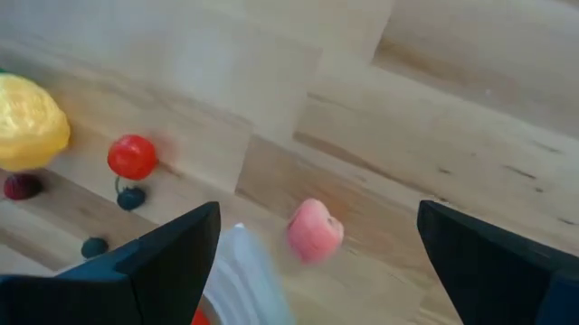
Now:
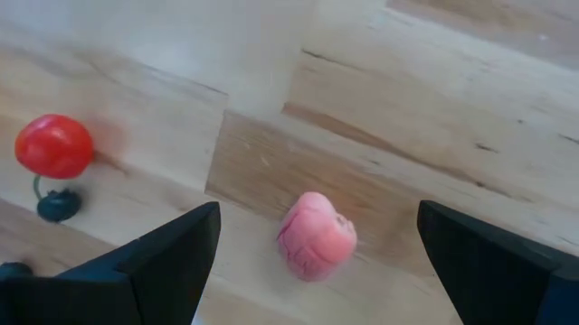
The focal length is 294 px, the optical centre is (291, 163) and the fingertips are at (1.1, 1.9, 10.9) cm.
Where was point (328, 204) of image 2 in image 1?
[323, 208]
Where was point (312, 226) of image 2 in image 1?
[308, 223]
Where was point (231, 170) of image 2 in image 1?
[254, 178]
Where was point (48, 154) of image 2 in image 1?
[127, 163]
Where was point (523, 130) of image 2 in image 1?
[475, 161]
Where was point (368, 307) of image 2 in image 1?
[354, 289]
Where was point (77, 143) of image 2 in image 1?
[146, 155]
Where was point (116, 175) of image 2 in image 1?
[171, 178]
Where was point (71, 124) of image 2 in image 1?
[142, 141]
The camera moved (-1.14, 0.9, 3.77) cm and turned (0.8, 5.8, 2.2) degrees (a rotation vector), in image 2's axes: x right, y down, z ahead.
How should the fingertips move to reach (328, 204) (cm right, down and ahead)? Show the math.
Same point in image 1: (323, 208)
Lens distortion: small
Corrected for the turn = (323, 208) rotated by (-0.8, -5.8, -2.2) degrees = (295, 211)
Parallax in x = 295 - 328 = -33 px
Pixels from centre = 295 - 291 = 4 px
Depth = (focal length * move right - pixels from centre * move ahead) / parallax = (294 * (-1.14) - 4 * 3.77) / (-33) = (-335.16 - 15.08) / (-33) = -350.24 / (-33) = 10.6 cm
Right of the camera = (x - centre x) * depth / focal length = (328 - 291) * 10.6 / 294 = 1.3 cm
Down from the camera = (y - centre y) * depth / focal length = (204 - 163) * 10.6 / 294 = 1.5 cm
From the fingertips = (right, down, depth) - fingertips = (1.3, 1.5, 10.6) - (1.1, 1.9, 10.9) = (0.2, -0.4, -0.3) cm
Would the fingertips close on that exact spot? yes
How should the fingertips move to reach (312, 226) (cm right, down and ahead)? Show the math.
Same point in image 1: (308, 223)
Lens distortion: small
Corrected for the turn = (308, 223) rotated by (-0.8, -5.8, -2.2) degrees = (281, 227)
Parallax in x = 281 - 312 = -31 px
Pixels from centre = 281 - 291 = -10 px
Depth = (focal length * move right - pixels from centre * move ahead) / parallax = (294 * (-1.14) - (-10) * 3.77) / (-31) = (-335.16 - (-37.7)) / (-31) = -297.46 / (-31) = 9.6 cm
Right of the camera = (x - centre x) * depth / focal length = (312 - 291) * 9.6 / 294 = 0.7 cm
Down from the camera = (y - centre y) * depth / focal length = (226 - 163) * 9.6 / 294 = 2.1 cm
From the fingertips = (right, down, depth) - fingertips = (0.7, 2.1, 9.6) - (1.1, 1.9, 10.9) = (-0.4, 0.2, -1.3) cm
Would the fingertips close on that exact spot? yes
